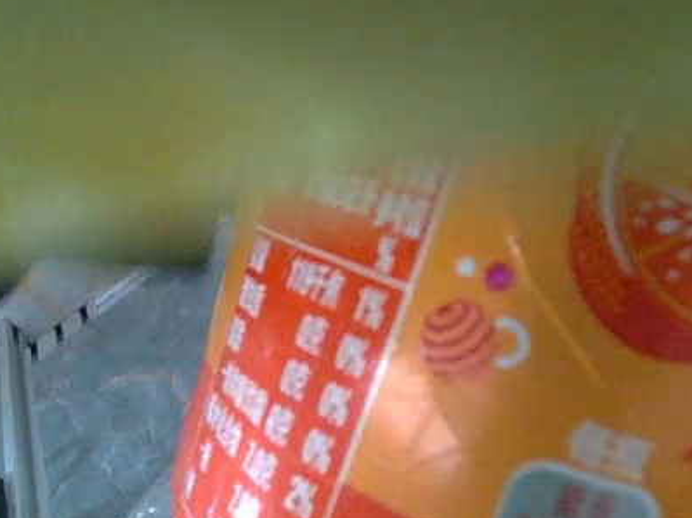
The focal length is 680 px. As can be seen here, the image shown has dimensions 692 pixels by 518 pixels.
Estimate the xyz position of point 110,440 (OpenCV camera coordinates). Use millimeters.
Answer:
(-176, 136, 512)

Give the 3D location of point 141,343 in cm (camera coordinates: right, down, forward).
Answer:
(-17.0, 7.2, 57.7)

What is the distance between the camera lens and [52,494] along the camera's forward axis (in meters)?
0.50

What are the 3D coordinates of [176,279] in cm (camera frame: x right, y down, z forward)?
(-15.1, 1.9, 62.0)

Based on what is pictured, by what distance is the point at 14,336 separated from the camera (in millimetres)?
706

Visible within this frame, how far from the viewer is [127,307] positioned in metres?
0.63

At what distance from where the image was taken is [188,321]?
569 millimetres

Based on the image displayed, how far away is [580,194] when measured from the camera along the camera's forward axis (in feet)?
0.10

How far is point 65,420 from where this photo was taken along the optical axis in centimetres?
55.5

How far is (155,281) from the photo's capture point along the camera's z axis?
632mm

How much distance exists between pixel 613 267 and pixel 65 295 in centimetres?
76.4

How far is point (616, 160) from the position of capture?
30mm

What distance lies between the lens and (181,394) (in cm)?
51.0

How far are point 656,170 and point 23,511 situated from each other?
559 millimetres
